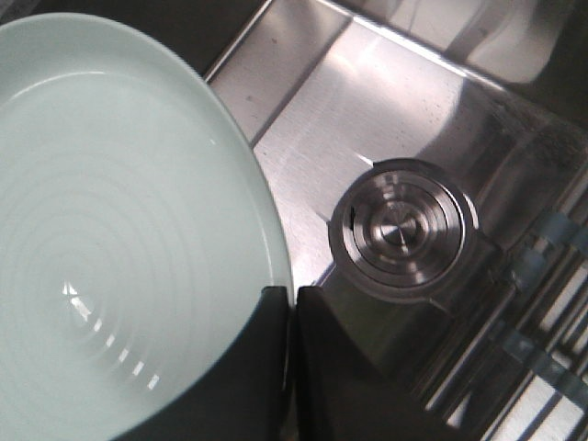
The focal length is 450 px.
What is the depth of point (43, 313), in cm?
16.2
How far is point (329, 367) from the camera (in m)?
0.08
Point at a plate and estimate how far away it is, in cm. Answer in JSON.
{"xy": [143, 245], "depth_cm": 15.1}
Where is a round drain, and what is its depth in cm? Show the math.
Location: (401, 224)
Opposite edges: (357, 285), (442, 171)
Size in the image = sqrt((442 - 357)**2 + (285 - 171)**2) = 142 px
Actual size ~ 13.9 cm
Distance = focal length * actual size / size in the image = 450 * 13.9 / 142 = 44.0 cm
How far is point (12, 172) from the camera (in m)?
0.17
